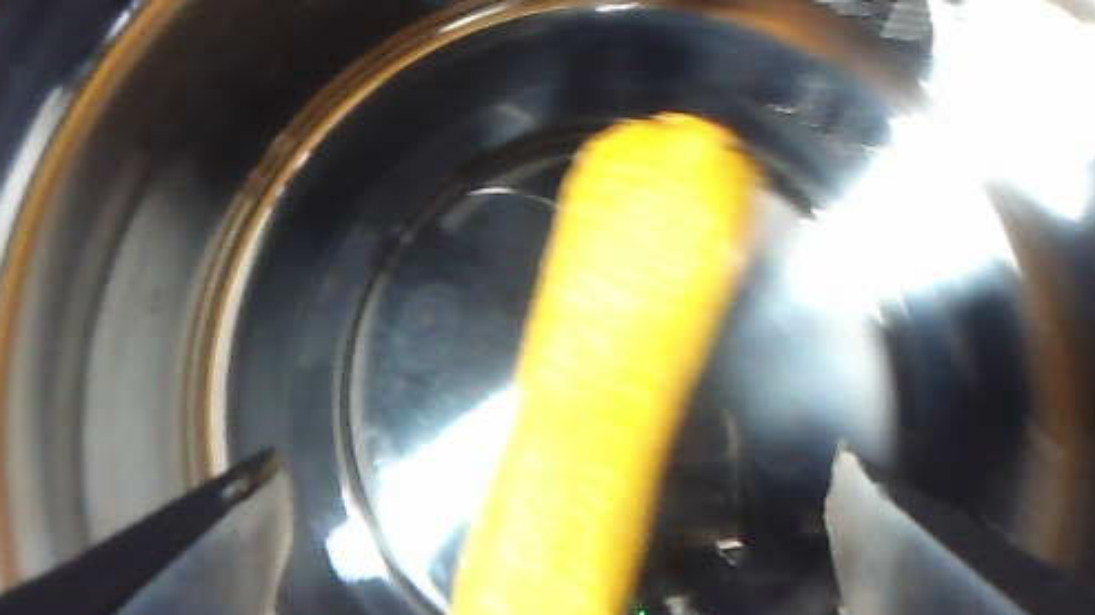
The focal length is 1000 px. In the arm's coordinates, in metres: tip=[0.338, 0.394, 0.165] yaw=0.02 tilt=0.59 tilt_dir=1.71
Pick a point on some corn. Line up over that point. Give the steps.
Corn: pixel (643, 260)
Spot straight below the gripper: (580, 481)
Gap right in the image ~ 0.013 m
Gap up in the image ~ 0.043 m
Image right, in the arm's axes = (cos(yaw), sin(yaw)) = (cos(0.02), sin(0.02)) = (1.000, 0.020)
Image up, in the arm's axes = (-sin(yaw), cos(yaw)) = (-0.020, 1.000)
Move = gap right * image right + gap up * image up = 0.013 * (1.000, 0.020) + 0.043 * (-0.020, 1.000) = (0.012, 0.043) m
Target = tip + move = (0.338, 0.394) + (0.012, 0.043) = (0.350, 0.437) m
Distance to move = sqrt(0.012**2 + 0.043**2) = 0.045 m
Lined up already (within 0.02 m)? 0.045 >= 0.02, so no
